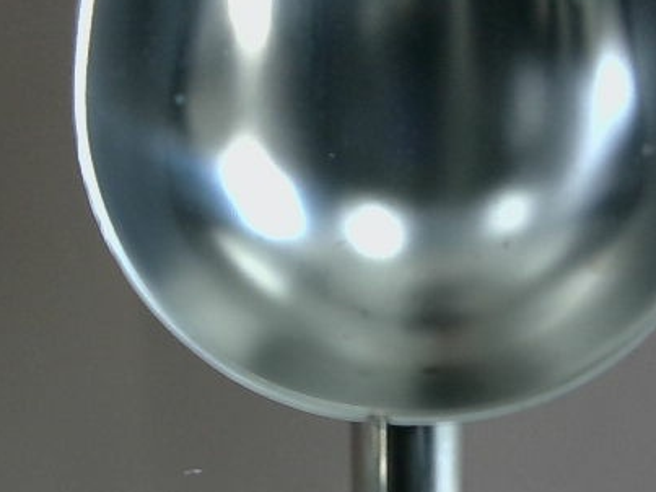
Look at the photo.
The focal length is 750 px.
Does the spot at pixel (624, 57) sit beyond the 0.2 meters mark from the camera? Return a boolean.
False

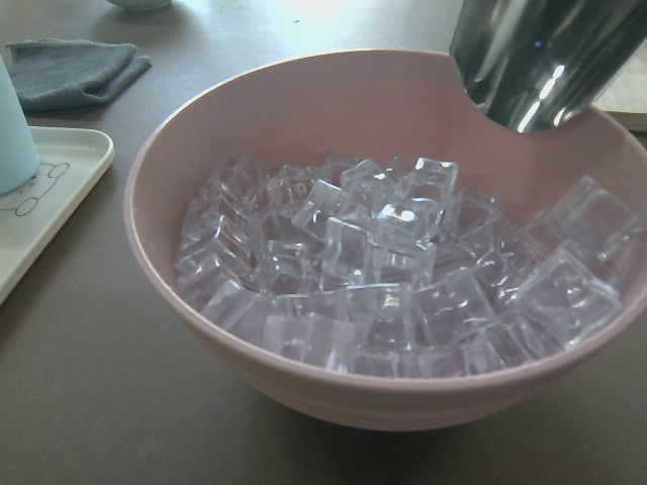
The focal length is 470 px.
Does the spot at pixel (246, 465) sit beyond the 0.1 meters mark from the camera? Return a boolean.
True

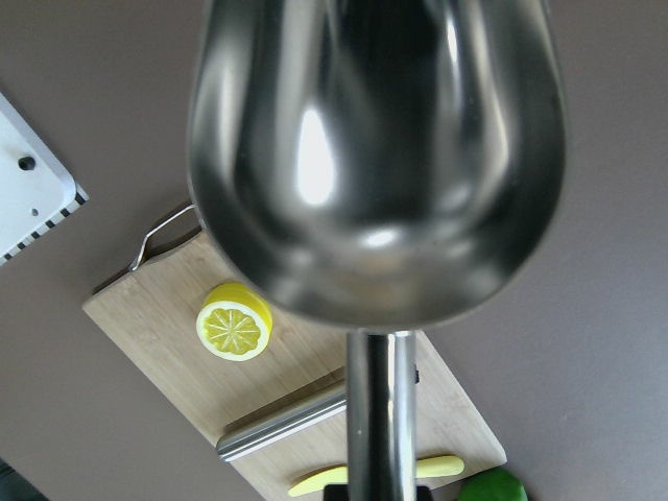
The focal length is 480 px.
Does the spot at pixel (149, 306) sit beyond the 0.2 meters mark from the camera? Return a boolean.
True

